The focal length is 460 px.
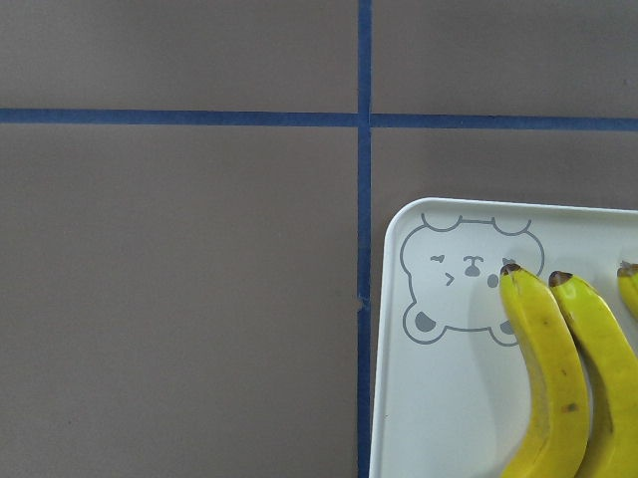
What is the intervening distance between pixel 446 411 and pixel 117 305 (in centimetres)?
25.9

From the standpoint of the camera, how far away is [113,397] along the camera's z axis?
33.7 centimetres

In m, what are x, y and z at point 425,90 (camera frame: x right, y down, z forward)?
(0.079, -0.113, 0.345)

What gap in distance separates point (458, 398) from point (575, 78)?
26.3 cm

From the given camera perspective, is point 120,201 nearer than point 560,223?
Yes

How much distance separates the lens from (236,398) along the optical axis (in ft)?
1.13

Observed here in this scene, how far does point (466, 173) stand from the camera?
13.85 inches

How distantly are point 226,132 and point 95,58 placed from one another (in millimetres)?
104

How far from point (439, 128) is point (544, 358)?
0.601 ft

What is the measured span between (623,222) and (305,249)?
9.88 inches

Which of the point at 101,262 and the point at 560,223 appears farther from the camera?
the point at 560,223

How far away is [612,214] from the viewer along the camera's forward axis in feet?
1.18

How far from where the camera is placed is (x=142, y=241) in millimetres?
333

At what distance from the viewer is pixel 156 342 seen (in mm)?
338

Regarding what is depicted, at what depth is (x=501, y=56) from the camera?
34.9 cm

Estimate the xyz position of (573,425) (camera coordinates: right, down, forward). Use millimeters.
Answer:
(181, 132, 330)

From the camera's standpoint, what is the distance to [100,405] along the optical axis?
13.26 inches

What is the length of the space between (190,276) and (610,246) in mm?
325

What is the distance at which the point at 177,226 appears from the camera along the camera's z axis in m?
0.34

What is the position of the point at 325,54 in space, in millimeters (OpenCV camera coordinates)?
(4, -136, 337)
